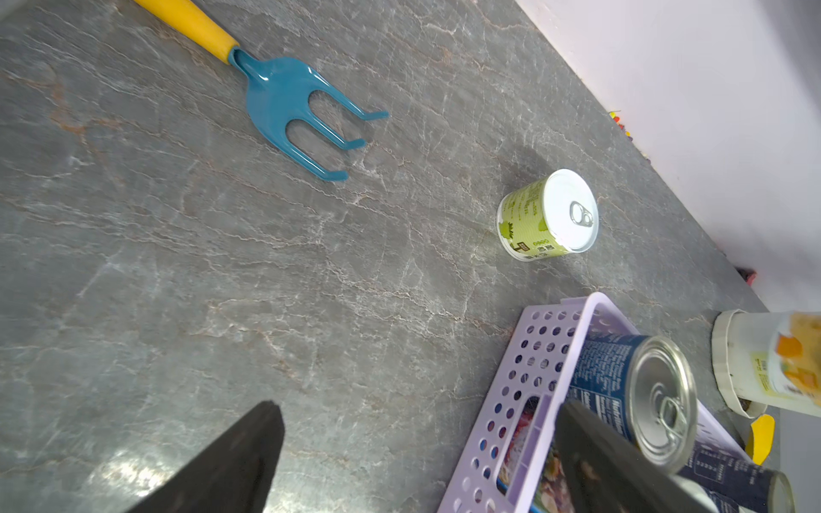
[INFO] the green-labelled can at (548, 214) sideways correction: Right 4.7 inches.
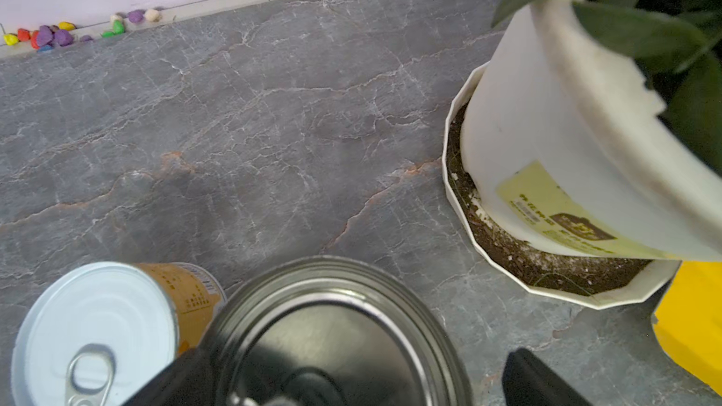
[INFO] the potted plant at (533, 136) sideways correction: Right 2.7 inches.
